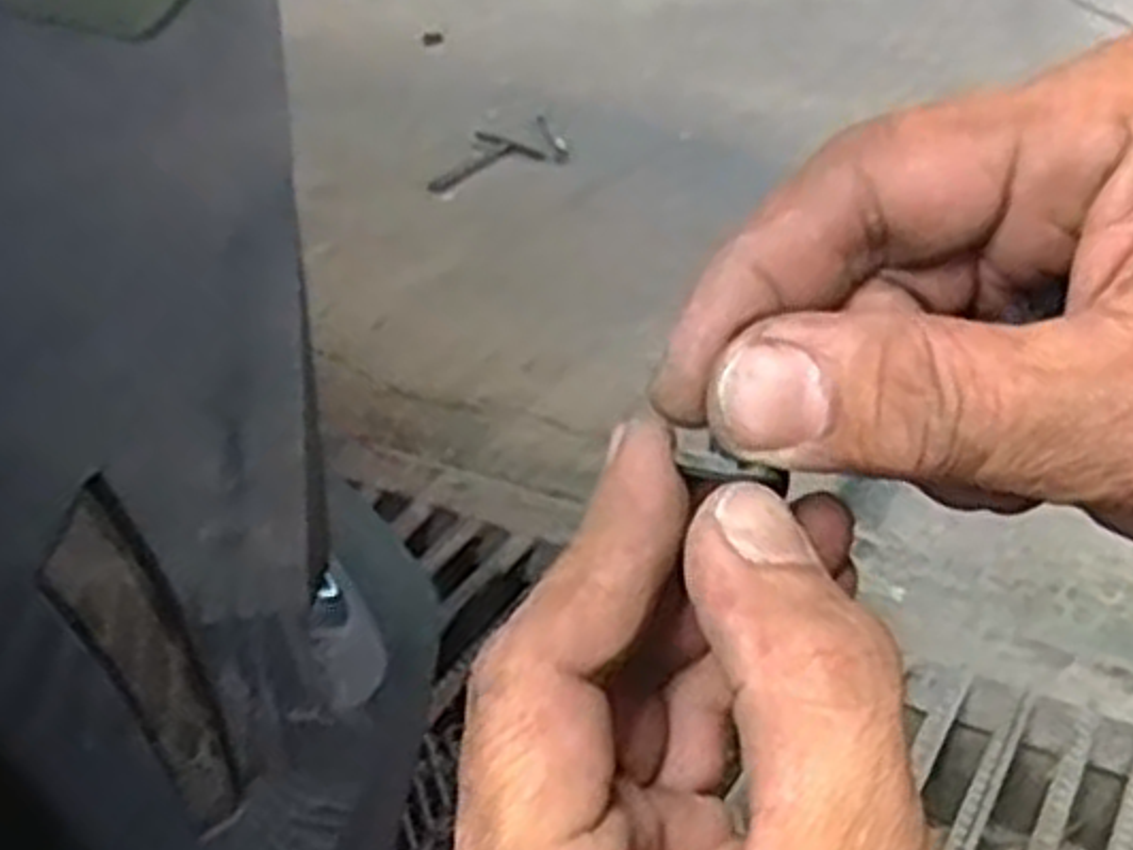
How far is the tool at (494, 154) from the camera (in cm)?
160.9
